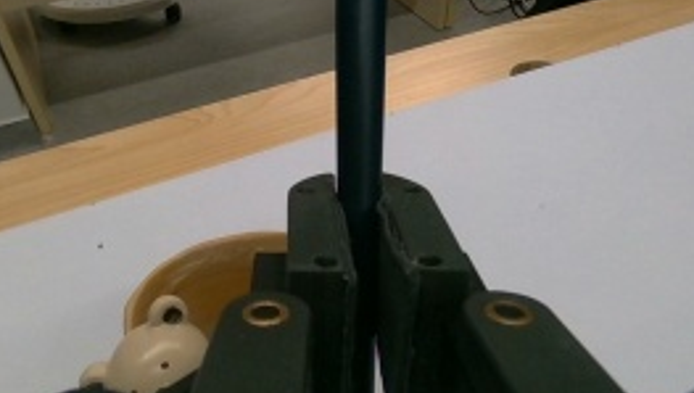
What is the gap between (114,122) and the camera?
4.539 feet

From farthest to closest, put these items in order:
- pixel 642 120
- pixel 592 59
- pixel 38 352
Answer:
pixel 592 59, pixel 642 120, pixel 38 352

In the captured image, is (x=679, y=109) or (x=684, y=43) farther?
(x=684, y=43)

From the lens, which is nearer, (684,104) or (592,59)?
(684,104)

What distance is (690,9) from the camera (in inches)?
21.25

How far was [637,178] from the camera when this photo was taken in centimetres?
34.4

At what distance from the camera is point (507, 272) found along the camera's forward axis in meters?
0.29

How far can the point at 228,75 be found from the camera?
1.54 meters

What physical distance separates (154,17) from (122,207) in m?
1.65

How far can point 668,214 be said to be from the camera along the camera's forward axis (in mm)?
323

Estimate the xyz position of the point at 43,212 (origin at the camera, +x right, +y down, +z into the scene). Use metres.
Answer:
(-0.193, 0.010, 0.347)

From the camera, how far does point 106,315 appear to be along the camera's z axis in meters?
0.27

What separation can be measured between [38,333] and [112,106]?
1295 mm

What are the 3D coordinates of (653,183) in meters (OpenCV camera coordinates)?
(0.173, -0.008, 0.342)

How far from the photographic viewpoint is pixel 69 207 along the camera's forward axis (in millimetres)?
351

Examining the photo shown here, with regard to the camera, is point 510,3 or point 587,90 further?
point 510,3

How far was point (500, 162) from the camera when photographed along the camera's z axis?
1.160 ft

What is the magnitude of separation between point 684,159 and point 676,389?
0.529ft

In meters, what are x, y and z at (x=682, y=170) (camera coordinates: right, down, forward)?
(0.193, -0.015, 0.349)

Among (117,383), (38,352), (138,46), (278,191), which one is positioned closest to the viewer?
(117,383)

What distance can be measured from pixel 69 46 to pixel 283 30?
2.134 feet

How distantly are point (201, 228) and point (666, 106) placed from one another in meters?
0.31

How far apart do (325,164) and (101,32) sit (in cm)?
163.7
